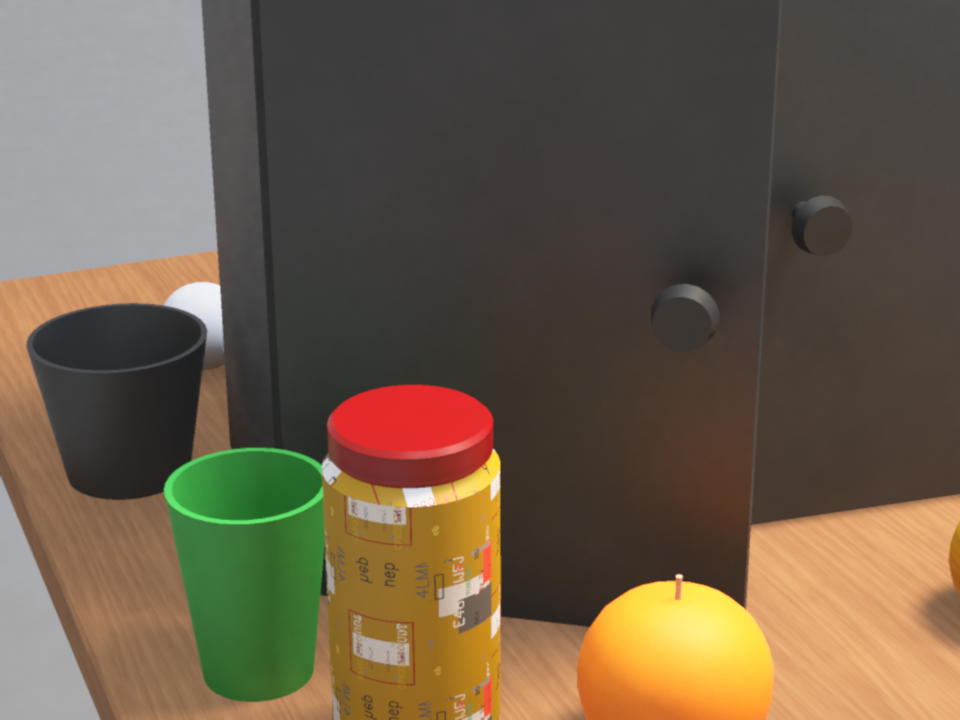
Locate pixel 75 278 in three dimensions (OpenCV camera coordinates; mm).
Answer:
(-269, -54, 1262)

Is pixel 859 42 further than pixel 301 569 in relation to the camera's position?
Yes

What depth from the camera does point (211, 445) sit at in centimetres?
103.1

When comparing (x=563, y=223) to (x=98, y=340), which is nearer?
(x=563, y=223)

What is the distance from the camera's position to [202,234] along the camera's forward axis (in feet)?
10.982

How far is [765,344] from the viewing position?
0.902m

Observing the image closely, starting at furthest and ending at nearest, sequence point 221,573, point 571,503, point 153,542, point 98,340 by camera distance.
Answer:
point 98,340 > point 153,542 > point 571,503 > point 221,573

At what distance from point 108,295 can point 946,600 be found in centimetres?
59.9

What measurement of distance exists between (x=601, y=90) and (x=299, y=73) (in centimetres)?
12.6

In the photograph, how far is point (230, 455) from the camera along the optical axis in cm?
81.8

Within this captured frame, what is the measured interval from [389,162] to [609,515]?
7.17 inches

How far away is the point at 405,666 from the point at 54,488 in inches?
13.25

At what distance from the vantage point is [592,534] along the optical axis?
32.88 inches

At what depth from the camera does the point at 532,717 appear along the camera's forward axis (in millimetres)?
794

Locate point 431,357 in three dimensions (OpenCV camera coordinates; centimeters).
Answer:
(-2.1, -0.1, 81.9)

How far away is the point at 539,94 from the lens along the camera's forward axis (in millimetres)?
761

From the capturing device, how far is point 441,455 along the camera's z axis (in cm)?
68.5
